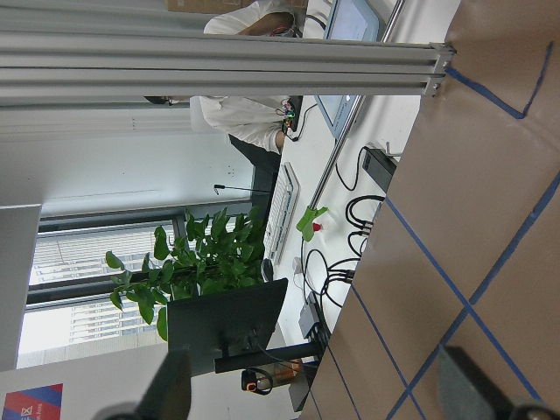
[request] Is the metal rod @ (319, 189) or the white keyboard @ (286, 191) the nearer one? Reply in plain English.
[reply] That's the metal rod.
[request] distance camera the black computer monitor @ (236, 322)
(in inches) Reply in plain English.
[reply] Close to 44.6 in.
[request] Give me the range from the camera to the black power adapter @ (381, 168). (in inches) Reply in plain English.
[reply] Its depth is about 31.7 in.
